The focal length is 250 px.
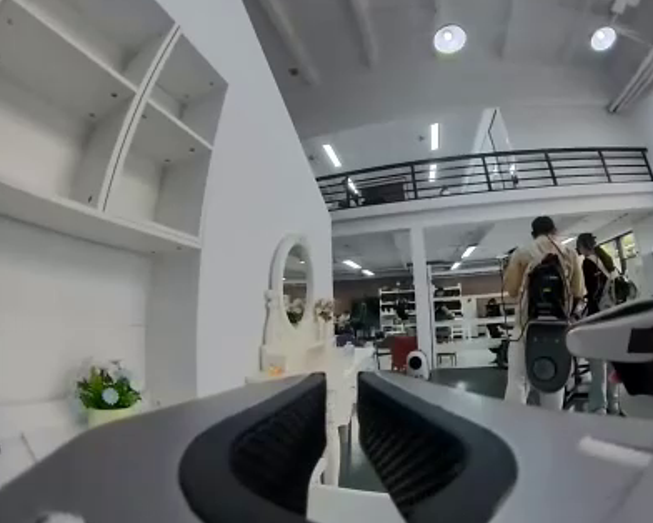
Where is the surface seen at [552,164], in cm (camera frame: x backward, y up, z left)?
(-352.0, 186.3, -430.9)

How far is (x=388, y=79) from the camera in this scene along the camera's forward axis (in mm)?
4411

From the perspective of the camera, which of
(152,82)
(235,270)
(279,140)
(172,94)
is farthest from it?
(279,140)

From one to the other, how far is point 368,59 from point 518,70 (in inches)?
130.62

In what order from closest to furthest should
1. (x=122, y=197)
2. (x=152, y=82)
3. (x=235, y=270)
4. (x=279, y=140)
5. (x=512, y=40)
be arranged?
(x=152, y=82) < (x=122, y=197) < (x=235, y=270) < (x=279, y=140) < (x=512, y=40)

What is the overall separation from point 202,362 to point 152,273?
33.9 centimetres

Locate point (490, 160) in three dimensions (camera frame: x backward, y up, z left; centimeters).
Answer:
(-409.5, 198.3, -320.1)

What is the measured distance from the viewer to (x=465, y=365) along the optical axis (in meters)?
3.842

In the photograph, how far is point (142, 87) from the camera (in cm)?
46.2

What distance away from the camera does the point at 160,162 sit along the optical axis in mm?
750

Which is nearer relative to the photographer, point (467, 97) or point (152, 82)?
point (152, 82)

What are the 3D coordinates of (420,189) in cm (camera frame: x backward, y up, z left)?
(-429.1, 134.0, -172.3)

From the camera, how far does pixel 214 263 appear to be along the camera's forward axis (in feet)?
3.352

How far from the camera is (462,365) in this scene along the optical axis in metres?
3.857

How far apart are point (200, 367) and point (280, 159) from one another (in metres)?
1.442

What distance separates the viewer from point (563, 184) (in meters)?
3.320

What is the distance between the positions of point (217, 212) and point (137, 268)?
17.39 inches

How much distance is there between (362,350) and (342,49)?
5.431m

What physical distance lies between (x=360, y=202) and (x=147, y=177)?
4350mm

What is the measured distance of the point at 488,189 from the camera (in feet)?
12.785

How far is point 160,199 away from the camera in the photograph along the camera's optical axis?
75.9cm

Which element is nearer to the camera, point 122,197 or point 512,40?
point 122,197
